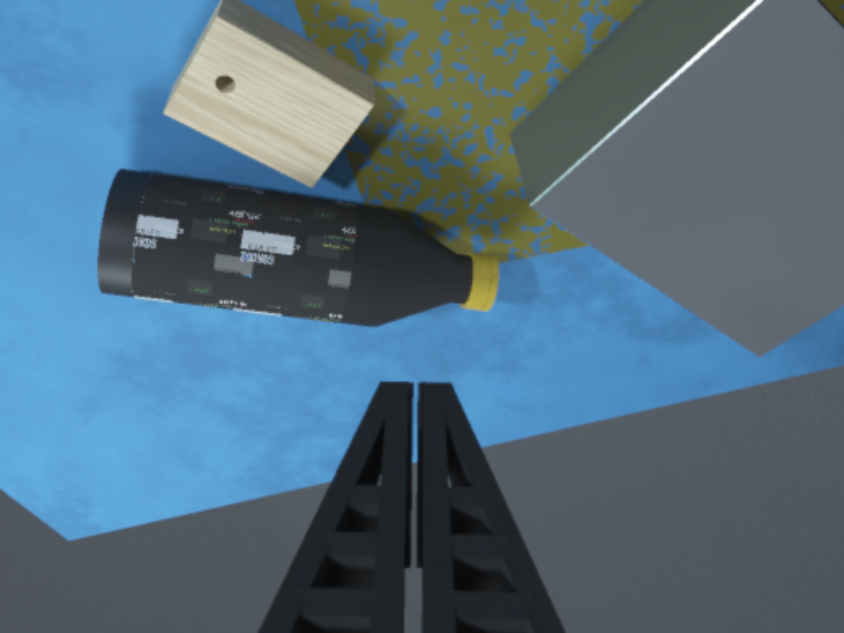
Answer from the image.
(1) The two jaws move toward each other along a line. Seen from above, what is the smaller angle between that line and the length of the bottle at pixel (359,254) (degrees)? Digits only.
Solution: 13
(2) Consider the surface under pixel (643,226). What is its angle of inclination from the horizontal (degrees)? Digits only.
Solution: 0
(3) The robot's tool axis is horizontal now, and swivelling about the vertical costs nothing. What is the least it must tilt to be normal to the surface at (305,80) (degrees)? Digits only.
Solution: 90
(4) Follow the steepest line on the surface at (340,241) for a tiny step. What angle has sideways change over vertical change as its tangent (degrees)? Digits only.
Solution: 28
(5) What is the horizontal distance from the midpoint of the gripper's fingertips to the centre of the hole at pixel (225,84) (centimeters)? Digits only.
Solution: 9.5
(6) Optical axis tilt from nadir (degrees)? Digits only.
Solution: 47
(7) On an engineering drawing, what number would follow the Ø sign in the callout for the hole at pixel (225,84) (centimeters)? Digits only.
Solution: 0.9
